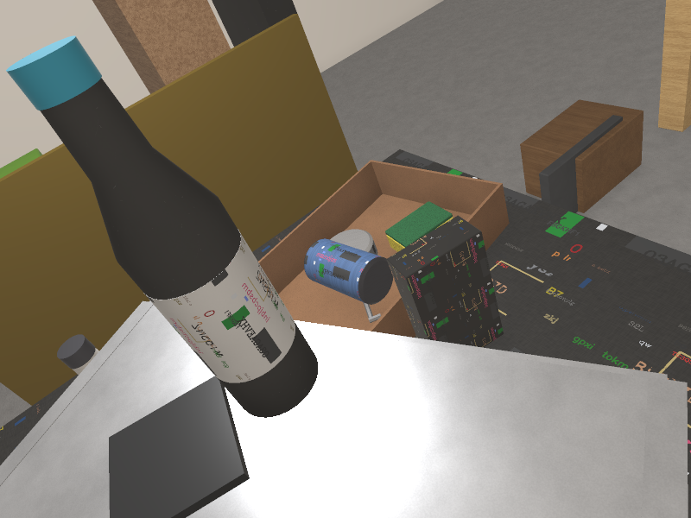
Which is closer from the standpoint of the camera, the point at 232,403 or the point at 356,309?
the point at 232,403

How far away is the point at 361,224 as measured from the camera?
0.875 metres

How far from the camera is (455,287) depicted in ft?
1.748

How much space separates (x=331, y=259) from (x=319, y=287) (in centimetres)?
11.8

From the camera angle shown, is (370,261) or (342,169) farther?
(342,169)

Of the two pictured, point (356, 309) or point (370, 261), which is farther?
point (356, 309)

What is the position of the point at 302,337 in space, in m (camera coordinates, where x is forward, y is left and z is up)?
(0.326, 0.028, -0.051)

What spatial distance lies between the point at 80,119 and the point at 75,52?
0.026 meters

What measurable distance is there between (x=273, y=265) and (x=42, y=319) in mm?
570

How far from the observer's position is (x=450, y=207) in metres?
0.818

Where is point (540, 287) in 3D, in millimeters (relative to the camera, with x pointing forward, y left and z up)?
(646, -253, -38)

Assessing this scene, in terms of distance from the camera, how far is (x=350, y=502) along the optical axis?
0.263 metres

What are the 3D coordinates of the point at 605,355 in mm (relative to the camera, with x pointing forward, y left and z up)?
(548, -287, -106)

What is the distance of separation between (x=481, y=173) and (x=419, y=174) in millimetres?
1608

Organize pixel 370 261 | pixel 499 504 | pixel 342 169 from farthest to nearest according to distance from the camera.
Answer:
pixel 342 169 → pixel 370 261 → pixel 499 504

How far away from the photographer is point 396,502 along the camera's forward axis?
0.255m

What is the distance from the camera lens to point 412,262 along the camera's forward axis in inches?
20.03

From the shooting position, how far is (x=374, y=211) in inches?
35.15

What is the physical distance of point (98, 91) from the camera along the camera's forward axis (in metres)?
0.208

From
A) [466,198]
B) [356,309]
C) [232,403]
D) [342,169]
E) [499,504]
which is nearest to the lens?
[499,504]

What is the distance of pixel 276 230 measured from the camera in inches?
49.02

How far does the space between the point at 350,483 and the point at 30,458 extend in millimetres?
255

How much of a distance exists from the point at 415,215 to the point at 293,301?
0.236m
